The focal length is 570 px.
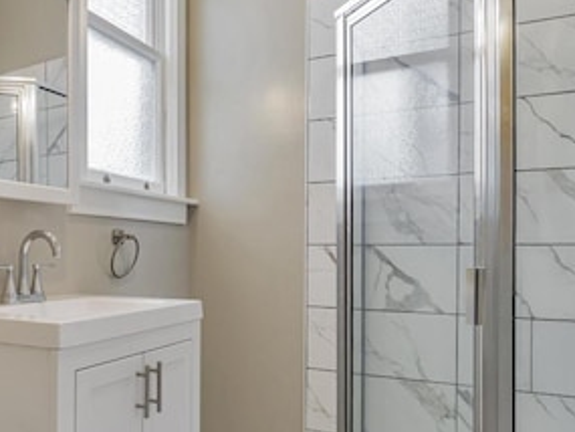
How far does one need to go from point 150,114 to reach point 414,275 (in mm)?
1330

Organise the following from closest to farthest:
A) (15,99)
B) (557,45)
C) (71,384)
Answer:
(71,384) → (15,99) → (557,45)

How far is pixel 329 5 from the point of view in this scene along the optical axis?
8.09ft

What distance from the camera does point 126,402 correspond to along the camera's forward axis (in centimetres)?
128

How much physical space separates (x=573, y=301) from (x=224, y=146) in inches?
57.6

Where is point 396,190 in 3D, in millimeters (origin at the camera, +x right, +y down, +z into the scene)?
(352, -80, 2077)

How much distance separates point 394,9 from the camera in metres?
2.01

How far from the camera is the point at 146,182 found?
94.9 inches

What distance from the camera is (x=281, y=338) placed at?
8.03 ft

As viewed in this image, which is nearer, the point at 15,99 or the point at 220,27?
the point at 15,99

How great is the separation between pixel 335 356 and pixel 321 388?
185 millimetres

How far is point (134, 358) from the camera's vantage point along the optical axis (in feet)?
4.31

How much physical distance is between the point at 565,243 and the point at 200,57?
1686 mm

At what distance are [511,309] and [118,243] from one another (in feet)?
4.33

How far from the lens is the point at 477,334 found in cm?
153

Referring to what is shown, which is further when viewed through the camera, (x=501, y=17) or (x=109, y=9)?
(x=109, y=9)

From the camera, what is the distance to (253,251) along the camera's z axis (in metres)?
2.53

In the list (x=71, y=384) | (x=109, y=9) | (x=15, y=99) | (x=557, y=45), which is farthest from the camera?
(x=109, y=9)

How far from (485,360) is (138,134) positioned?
5.43 ft

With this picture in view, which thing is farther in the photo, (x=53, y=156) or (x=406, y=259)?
(x=406, y=259)

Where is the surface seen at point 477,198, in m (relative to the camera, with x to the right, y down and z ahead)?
(0.46, -0.04, 1.55)

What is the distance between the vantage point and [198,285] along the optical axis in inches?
103

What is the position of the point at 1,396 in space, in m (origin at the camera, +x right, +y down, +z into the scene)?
(-0.61, 0.39, 1.10)
